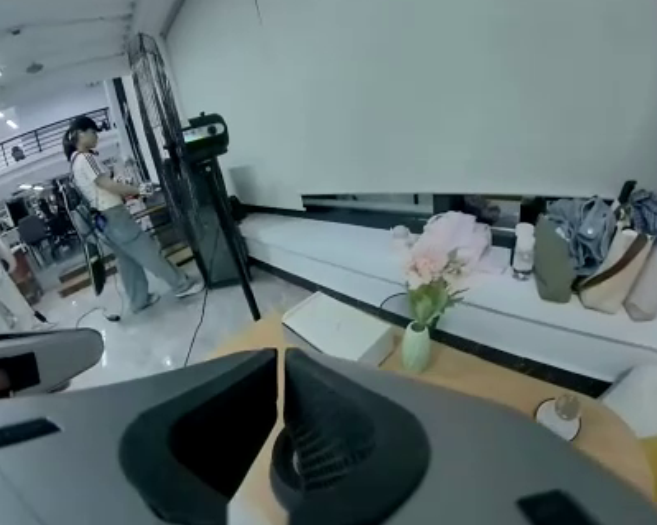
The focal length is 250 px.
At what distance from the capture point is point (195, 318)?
156.7 centimetres

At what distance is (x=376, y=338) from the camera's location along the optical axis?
536 millimetres

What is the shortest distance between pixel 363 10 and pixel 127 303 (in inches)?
104.37

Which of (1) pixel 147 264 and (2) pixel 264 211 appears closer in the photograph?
(1) pixel 147 264

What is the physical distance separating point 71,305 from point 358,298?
295.1cm

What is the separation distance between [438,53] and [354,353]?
1.02 metres

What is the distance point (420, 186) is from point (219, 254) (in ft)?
4.86

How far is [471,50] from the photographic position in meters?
0.64

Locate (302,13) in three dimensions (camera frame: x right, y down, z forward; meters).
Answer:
(-0.079, -1.216, 0.886)

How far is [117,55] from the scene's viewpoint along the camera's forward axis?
2017 mm

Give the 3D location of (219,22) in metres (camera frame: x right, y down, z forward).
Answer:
(-0.707, -1.706, 1.191)

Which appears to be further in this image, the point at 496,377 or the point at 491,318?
the point at 491,318

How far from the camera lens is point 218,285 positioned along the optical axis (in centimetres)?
190.6

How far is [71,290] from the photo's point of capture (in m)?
2.06

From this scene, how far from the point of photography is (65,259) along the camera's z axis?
257.3 cm

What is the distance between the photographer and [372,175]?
1.16 meters

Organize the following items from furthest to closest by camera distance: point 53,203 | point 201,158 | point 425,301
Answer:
point 53,203 > point 201,158 > point 425,301

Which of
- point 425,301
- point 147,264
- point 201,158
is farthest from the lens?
point 147,264

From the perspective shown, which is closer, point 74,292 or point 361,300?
point 361,300

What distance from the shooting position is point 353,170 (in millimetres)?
1226

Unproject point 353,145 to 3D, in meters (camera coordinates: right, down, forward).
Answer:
(0.133, -0.567, 1.149)

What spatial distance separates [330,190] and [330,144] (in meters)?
0.26

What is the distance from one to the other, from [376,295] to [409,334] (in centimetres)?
77.4
